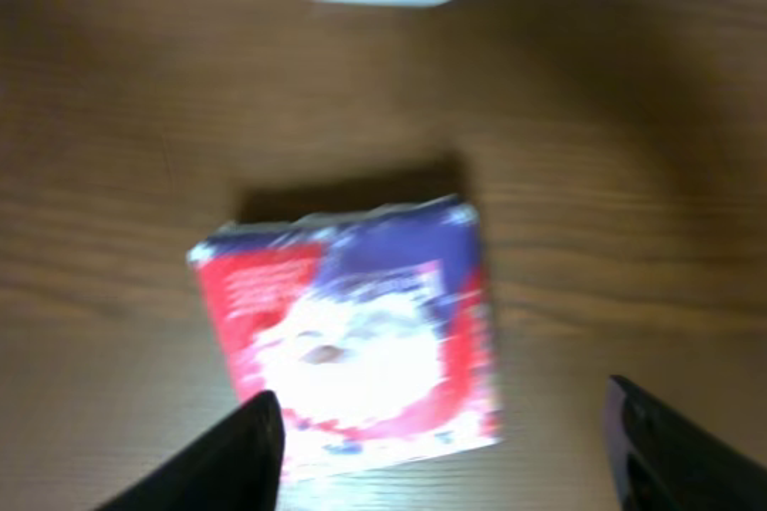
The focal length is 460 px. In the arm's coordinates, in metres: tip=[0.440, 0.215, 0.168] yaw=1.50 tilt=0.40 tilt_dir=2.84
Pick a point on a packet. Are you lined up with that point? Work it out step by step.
Packet: at (347, 305)
Where the gripper would land: (406, 321)
Offset right in the picture ≈ -0.027 m
Offset up in the picture ≈ 0.007 m
Picture right, in the arm's axes = (cos(yaw), sin(yaw)) = (cos(1.50), sin(1.50)) = (0.071, 0.997)
Picture up, in the arm's axes = (-sin(yaw), cos(yaw)) = (-0.997, 0.071)
Move = offset right × picture right + offset up × picture up = -0.027 × (0.071, 0.997) + 0.007 × (-0.997, 0.071) = (-0.009, -0.026) m
Target = tip + move = (0.440, 0.215) + (-0.009, -0.026) = (0.431, 0.189) m
Distance to move = √((-0.009)² + (-0.026)²) = 0.028 m
Lined up (within 0.02 m)? 0.028 ≥ 0.02, so no
